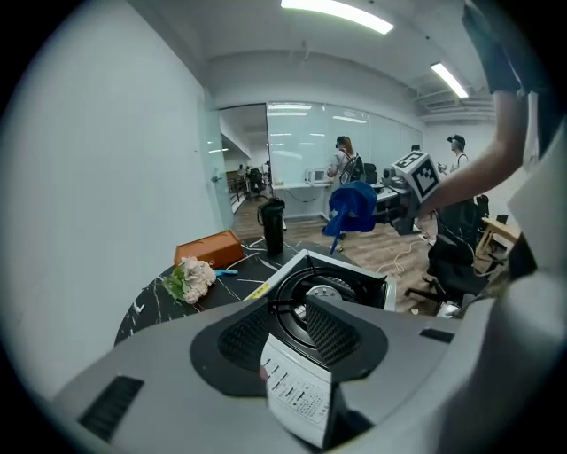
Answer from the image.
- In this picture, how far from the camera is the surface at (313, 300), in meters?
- Maybe 0.101 m.
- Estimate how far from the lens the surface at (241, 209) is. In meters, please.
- It's 3.668 m away.
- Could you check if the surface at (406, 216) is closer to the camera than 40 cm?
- yep
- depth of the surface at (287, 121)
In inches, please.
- The depth is 79.7 in.
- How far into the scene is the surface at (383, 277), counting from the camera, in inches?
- That's 10.1 in.
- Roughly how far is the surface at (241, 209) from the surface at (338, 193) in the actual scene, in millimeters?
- approx 3724 mm
